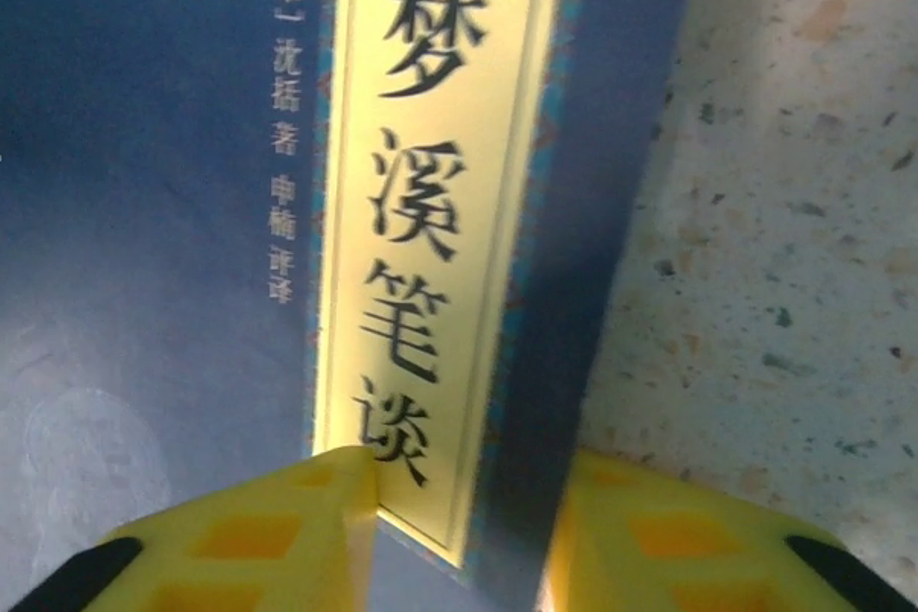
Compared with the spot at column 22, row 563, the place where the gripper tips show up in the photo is higher.
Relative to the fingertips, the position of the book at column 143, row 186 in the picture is higher.
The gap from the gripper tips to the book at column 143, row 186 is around 7 cm.
